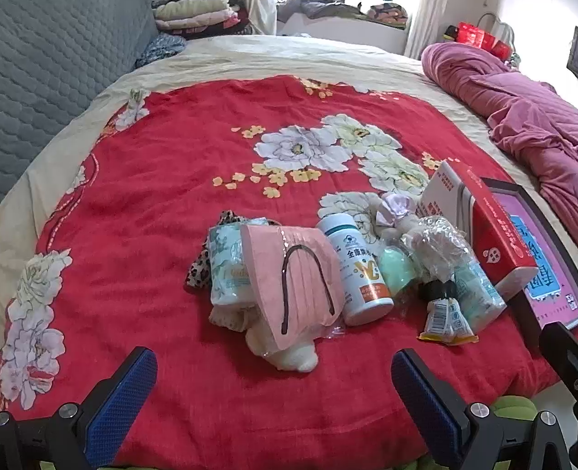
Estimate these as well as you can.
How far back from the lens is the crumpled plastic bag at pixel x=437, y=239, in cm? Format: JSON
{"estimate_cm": 23.5}

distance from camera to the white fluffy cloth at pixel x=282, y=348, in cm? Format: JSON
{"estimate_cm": 18.4}

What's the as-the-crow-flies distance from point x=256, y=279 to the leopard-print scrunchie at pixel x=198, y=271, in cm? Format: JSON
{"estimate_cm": 8.8}

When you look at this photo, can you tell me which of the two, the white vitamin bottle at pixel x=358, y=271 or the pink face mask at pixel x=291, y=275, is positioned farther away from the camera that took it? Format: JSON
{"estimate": "white vitamin bottle"}

